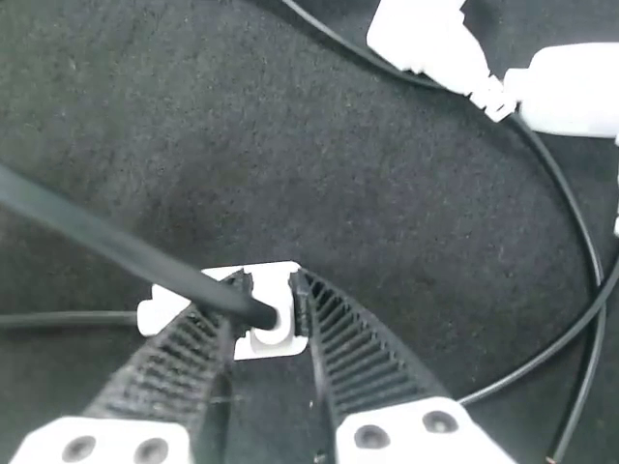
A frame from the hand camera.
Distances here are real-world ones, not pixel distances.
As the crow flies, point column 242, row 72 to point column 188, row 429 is 0.134 m.
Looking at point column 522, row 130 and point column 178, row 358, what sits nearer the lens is point column 178, row 358.
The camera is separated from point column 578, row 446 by 0.144 m.
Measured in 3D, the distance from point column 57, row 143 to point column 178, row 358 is 0.120 m.
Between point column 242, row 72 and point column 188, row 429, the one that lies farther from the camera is point column 242, row 72.
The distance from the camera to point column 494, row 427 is 0.146 m.
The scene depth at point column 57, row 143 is 0.171 m.
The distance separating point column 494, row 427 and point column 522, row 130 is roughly 0.103 m.
